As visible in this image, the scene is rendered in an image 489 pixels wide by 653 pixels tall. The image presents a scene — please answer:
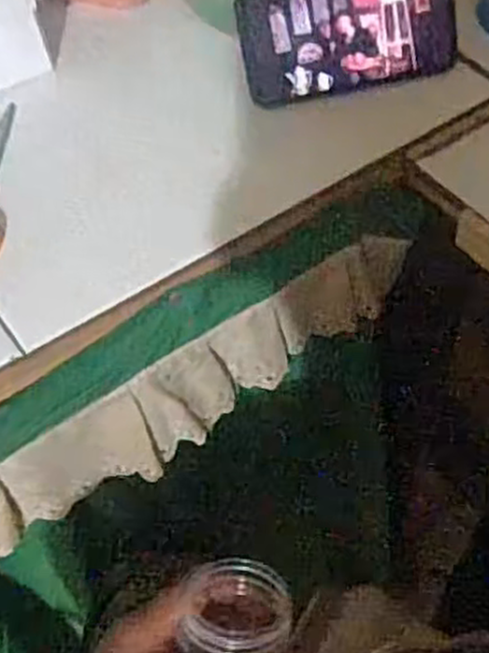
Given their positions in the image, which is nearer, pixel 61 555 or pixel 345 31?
pixel 345 31

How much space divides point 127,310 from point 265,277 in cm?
9.9

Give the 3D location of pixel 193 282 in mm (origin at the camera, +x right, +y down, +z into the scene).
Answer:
(-31, -26, 497)

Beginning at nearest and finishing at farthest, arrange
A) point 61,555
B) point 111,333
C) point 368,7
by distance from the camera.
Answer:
point 111,333 < point 368,7 < point 61,555

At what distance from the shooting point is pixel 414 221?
0.562m

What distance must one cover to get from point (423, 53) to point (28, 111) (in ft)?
0.976

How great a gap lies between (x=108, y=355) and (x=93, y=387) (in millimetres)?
24

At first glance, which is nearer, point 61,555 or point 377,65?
point 377,65

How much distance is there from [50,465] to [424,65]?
400 mm

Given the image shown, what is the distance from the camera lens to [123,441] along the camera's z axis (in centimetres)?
52.3

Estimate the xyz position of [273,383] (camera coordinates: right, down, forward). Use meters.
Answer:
(0.024, 0.045, 0.568)

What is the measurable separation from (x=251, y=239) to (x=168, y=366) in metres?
0.101

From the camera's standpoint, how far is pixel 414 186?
53.9 centimetres

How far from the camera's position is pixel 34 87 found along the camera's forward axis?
2.001 feet

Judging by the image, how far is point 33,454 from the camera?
1.628 ft

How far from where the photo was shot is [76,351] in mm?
478

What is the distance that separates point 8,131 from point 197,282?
19.5cm

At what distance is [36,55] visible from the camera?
61.0cm

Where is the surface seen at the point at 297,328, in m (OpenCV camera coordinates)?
(0.043, 0.003, 0.573)

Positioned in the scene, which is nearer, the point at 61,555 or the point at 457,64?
the point at 457,64

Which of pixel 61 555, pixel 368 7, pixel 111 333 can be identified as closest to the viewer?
pixel 111 333

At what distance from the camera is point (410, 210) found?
557 millimetres

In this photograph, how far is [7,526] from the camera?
1.692 ft
